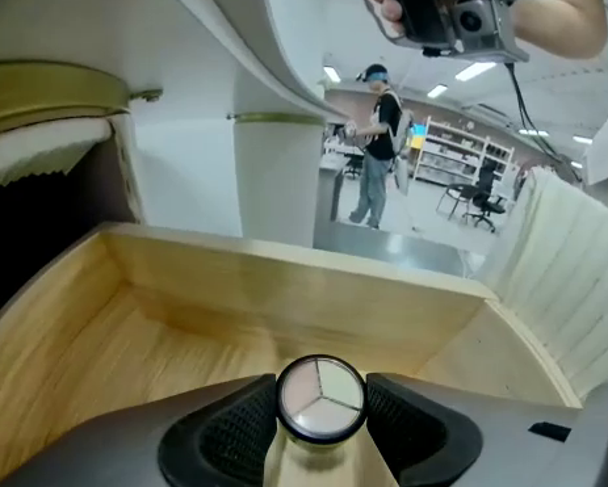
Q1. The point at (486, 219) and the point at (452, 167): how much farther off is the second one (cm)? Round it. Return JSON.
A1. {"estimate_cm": 100}

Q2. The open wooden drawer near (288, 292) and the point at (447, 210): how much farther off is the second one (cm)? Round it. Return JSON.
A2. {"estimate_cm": 273}

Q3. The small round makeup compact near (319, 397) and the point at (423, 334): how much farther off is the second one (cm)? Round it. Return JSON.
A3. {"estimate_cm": 3}

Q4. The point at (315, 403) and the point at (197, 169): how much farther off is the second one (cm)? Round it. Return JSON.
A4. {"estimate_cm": 64}

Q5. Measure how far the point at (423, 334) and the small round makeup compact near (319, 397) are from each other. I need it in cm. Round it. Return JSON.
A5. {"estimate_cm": 8}

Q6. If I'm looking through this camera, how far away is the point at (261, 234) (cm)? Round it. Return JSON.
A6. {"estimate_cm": 72}

